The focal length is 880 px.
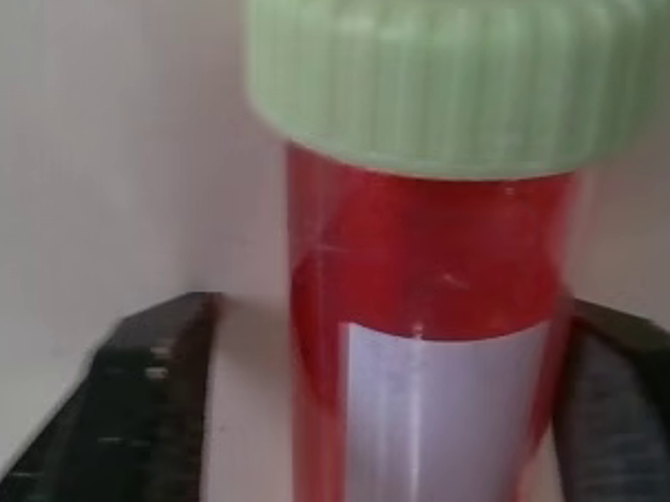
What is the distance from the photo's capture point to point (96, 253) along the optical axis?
94mm

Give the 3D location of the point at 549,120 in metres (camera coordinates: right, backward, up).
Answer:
(0.015, -0.064, 0.009)

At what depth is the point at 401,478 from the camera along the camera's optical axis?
0.280 feet

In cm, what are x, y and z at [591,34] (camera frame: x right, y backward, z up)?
(1.8, -6.3, 1.5)

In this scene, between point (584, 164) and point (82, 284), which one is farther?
point (82, 284)

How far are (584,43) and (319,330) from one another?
3.6 cm

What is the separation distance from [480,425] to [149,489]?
0.104 feet

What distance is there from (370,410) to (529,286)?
19 millimetres

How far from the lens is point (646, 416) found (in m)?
0.077

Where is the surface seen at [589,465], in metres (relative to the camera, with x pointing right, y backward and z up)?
(0.027, -0.094, -0.023)

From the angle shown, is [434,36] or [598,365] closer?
[434,36]

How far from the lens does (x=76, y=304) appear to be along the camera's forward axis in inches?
3.81

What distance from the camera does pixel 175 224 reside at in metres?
0.094

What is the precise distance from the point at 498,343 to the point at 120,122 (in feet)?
0.141

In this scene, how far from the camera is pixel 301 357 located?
89 millimetres

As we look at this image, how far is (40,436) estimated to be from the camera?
74 millimetres

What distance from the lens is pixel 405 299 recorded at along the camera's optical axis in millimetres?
77

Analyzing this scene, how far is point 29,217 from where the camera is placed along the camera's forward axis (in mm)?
91

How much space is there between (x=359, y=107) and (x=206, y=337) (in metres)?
0.041
